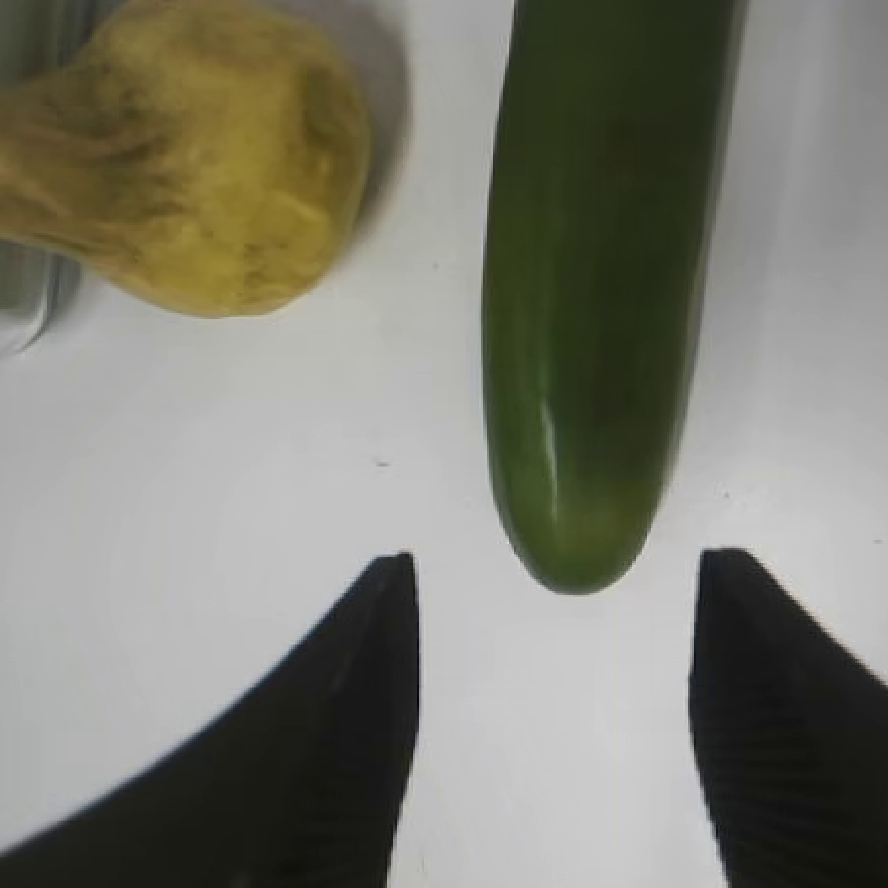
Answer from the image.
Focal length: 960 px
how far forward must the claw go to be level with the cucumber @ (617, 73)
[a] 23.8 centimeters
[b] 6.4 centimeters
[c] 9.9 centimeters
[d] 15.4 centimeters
[c] 9.9 centimeters
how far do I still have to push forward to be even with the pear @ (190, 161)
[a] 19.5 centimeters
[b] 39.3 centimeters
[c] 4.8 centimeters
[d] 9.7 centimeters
[d] 9.7 centimeters
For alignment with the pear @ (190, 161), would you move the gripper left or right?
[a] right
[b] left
[b] left
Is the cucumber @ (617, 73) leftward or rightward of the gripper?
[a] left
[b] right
[b] right
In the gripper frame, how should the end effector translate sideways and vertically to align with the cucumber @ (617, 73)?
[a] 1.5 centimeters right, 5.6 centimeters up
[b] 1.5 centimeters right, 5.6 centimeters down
[a] 1.5 centimeters right, 5.6 centimeters up
